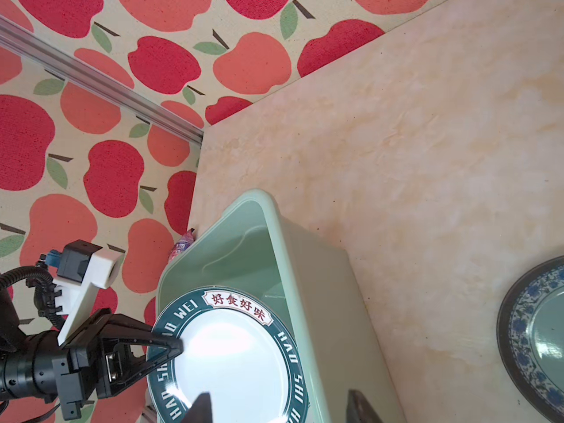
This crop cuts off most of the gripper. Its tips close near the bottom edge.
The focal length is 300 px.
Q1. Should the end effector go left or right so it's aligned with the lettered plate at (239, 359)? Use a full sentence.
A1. The lateral correction needed for the lettered plate at (239, 359) is to the left.

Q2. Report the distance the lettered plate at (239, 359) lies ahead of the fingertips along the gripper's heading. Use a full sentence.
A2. Measured along the approach axis, the fingertips are short of the lettered plate at (239, 359) by 6.3 in.

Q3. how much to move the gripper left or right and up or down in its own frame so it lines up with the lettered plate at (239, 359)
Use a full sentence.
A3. To line the gripper up with the lettered plate at (239, 359) in its own frame, it should move 1.5 in left and 5.9 in down.

